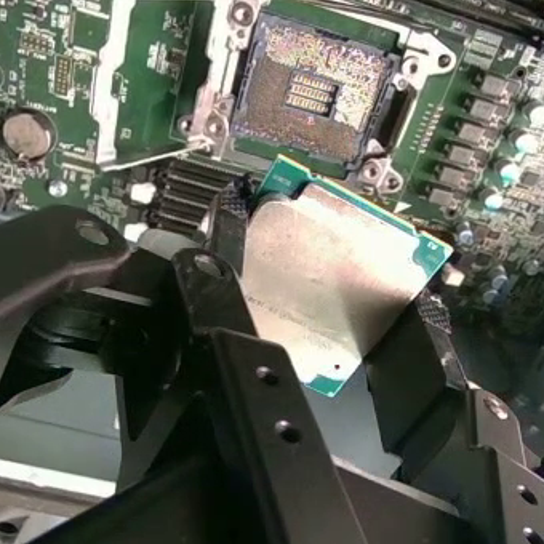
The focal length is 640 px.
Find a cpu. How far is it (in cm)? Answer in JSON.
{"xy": [330, 266], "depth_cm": 14.4}
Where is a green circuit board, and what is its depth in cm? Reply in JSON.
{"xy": [72, 26], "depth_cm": 25.2}
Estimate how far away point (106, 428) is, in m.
0.215
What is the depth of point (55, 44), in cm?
25.6
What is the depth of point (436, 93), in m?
0.263
